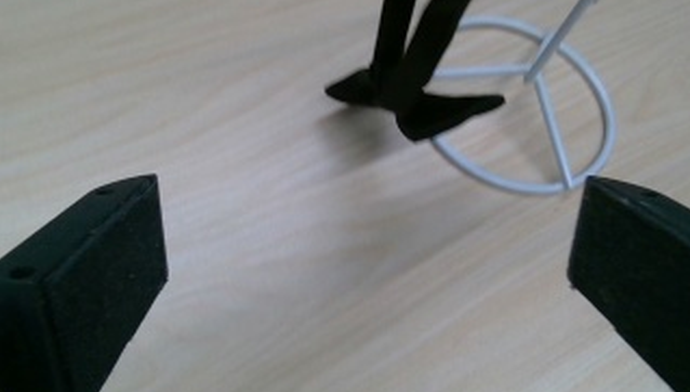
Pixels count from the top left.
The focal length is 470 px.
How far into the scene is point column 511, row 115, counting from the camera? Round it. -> 30 centimetres, roughly.
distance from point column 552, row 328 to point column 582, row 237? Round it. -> approx 18 centimetres
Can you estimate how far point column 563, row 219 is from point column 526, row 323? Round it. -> That's roughly 7 centimetres.
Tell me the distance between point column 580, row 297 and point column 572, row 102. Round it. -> Approximately 14 centimetres.
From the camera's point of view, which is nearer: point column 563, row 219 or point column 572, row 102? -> Point column 563, row 219 is the nearer one.
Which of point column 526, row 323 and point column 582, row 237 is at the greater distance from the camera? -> Point column 526, row 323 is more distant.
